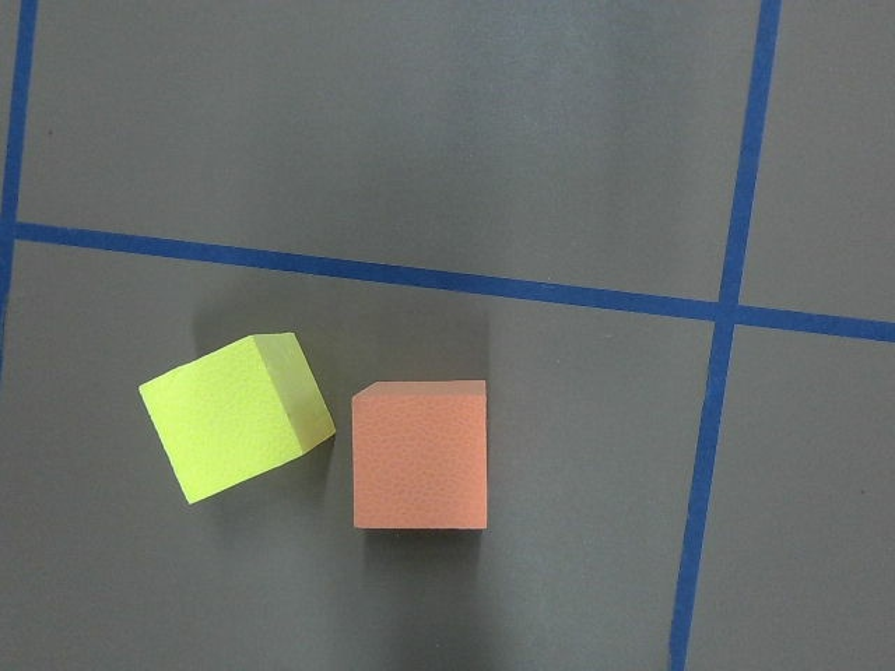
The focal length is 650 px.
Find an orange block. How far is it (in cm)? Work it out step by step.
Pixel: (421, 446)
Edge pixels: (354, 454), (485, 454)
Apparent span = 485 − 354 = 131 px
Actual span ≈ 5.9 cm
Distance from the camera = focal length × actual span / apparent span = 650 × 5.9 / 131 = 29.3 cm
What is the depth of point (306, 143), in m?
0.351
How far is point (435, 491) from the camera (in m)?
0.289
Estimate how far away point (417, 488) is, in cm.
29.0
